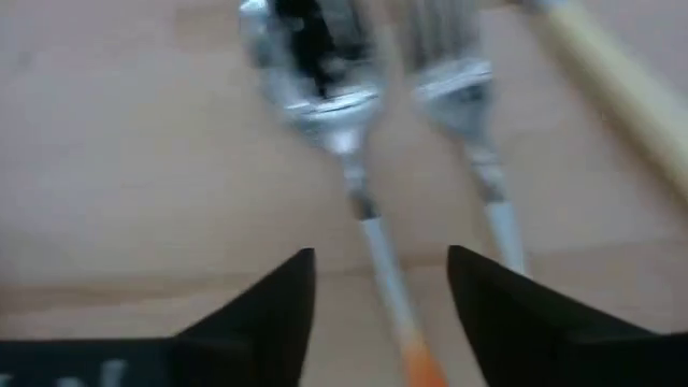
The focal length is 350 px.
Prompt: If the robot kept only the right half of the image, would the fork at pixel (467, 102) still be visible?
Response: Yes.

Prompt: Sweeping across the picture rightward, which of the fork at pixel (467, 102) or the spoon at pixel (321, 91) gets touched first?
Response: The spoon.

Prompt: When passing the pale yellow-handled utensil at pixel (613, 74) over to the spoon at pixel (321, 91), does the object travel rightward in the photo?
Response: No.

